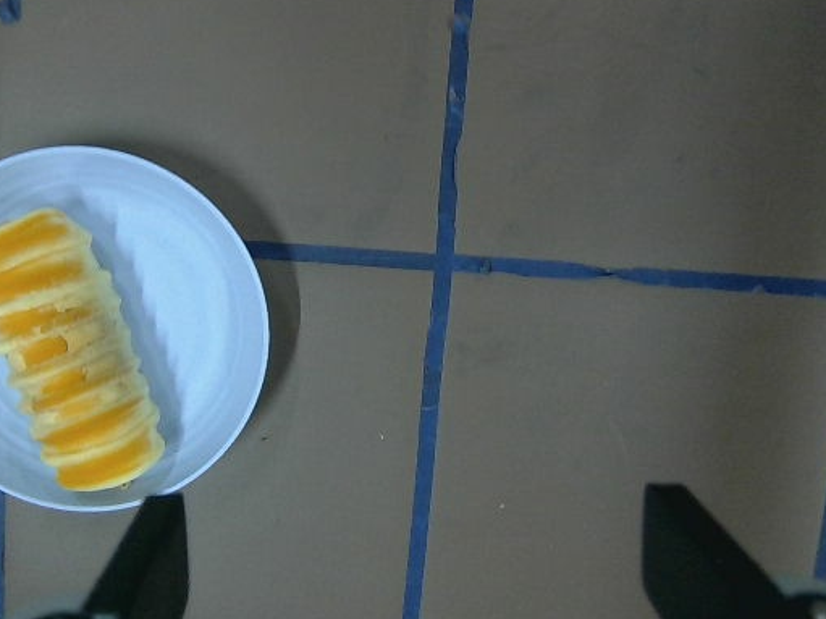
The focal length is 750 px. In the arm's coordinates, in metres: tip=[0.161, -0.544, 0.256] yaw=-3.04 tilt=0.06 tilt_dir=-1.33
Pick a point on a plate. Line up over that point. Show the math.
Plate: at (186, 282)
Spot straight below the gripper: (381, 314)
Error right in the picture ≈ -0.107 m
Error up in the picture ≈ 0.022 m
Picture right, in the arm's axes = (cos(yaw), sin(yaw)) = (cos(-3.04), sin(-3.04)) = (-0.995, -0.101)
Picture up, in the arm's axes = (-sin(yaw), cos(yaw)) = (0.101, -0.995)
Move = error right · picture right + error up · picture up = -0.107 · (-0.995, -0.101) + 0.022 · (0.101, -0.995) = (0.109, -0.011) m
Goal = tip + move = (0.161, -0.544) + (0.109, -0.011) = (0.270, -0.555) m
Length of the move = √(0.109² + (-0.011)²) = 0.110 m
Already lined up (within 0.02 m)? 0.110 ≥ 0.02, so no
